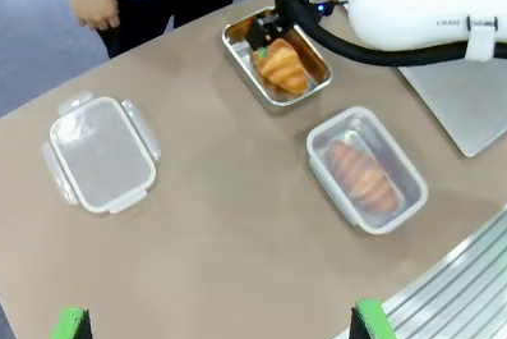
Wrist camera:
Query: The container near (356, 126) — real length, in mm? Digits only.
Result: 198
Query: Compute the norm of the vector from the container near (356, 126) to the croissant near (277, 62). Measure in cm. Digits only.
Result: 16.8
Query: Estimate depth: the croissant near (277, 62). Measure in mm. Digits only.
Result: 732
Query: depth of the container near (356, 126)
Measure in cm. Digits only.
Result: 74.2
